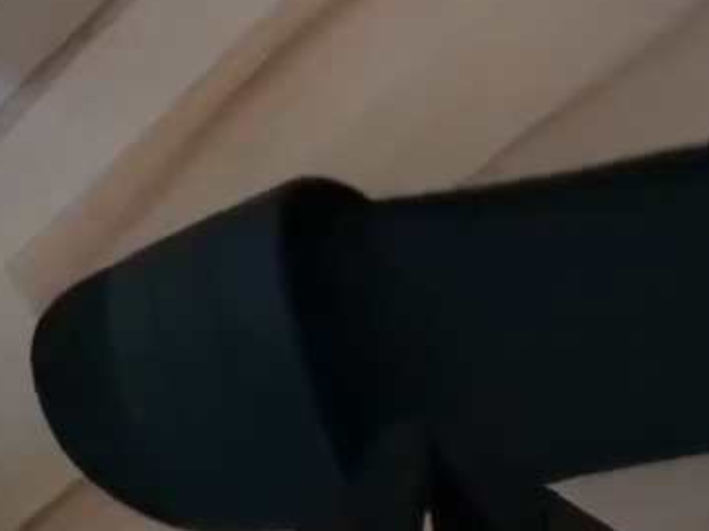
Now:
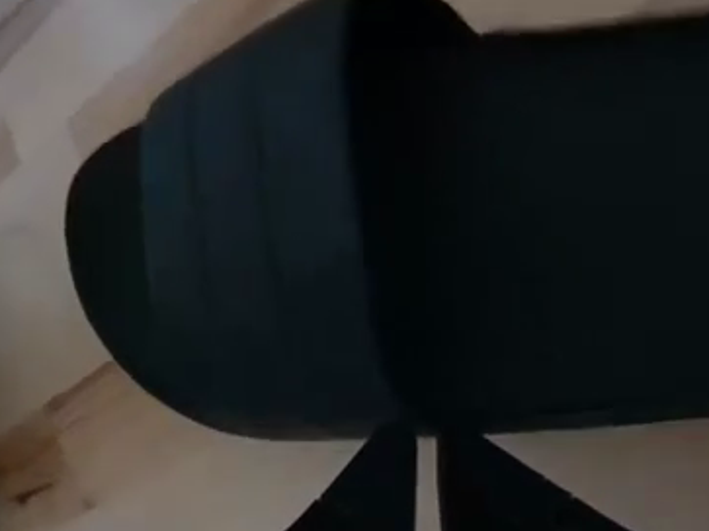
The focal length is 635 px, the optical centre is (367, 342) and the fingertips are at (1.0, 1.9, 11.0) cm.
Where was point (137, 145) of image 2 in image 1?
[104, 298]
